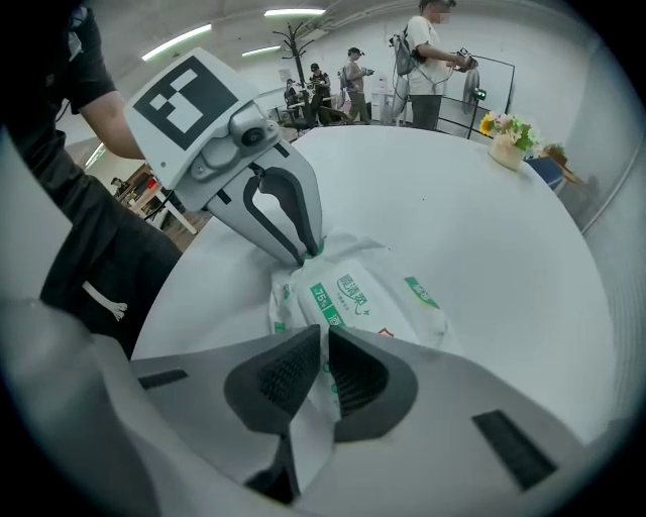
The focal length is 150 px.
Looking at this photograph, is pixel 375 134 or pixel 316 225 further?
pixel 375 134

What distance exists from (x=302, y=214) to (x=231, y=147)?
0.088m

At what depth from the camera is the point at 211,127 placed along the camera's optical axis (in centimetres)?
7.9

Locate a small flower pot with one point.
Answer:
(510,137)

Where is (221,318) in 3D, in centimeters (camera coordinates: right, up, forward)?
(-13.7, -8.8, 17.4)

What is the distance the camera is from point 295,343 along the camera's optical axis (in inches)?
3.11

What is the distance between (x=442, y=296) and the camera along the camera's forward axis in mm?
143

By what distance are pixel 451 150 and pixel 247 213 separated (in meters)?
0.537

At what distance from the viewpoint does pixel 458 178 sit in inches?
9.62

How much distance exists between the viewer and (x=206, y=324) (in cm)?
17.2

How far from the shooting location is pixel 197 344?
157 mm

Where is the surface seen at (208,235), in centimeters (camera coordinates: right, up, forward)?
(-23.8, 3.5, 27.1)

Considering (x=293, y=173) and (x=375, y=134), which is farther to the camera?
(x=375, y=134)

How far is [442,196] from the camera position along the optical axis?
0.728 feet

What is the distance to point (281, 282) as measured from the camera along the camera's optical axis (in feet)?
0.526

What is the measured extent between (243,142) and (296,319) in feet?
0.524

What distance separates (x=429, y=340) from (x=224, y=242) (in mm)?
323
